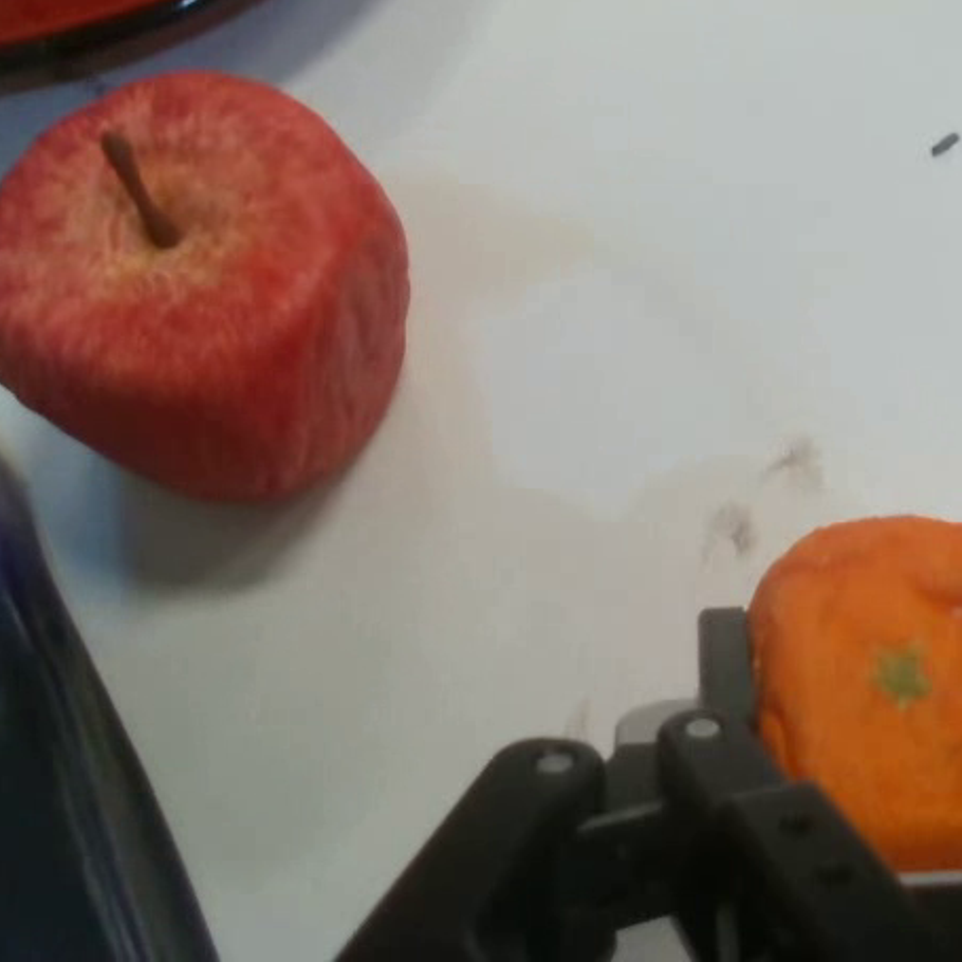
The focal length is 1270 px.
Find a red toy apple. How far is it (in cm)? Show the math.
Location: (195, 275)
Edges: (197, 72), (197, 497)
Span in the image = 497 - 72 = 425 px
True span: about 7.6 cm
Distance from the camera = focal length * true span / span in the image = 1270 * 7.6 / 425 = 22.7 cm
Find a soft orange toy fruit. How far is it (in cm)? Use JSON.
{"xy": [914, 679], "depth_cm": 15.8}
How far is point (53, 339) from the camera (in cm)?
20.4
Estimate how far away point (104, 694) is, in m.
0.225
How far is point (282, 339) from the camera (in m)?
0.207
